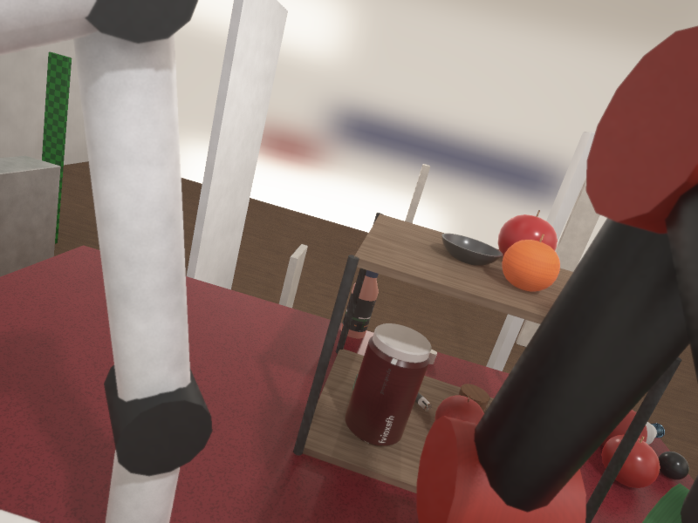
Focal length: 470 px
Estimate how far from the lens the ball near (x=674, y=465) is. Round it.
It's about 75 centimeters away.

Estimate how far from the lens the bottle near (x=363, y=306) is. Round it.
It's about 91 centimeters away.

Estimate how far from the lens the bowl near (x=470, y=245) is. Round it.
It's about 67 centimeters away.

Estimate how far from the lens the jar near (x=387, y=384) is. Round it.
It's about 60 centimeters away.

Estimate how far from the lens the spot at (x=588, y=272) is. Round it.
It's about 26 centimeters away.

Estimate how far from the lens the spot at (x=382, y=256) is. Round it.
It's about 55 centimeters away.

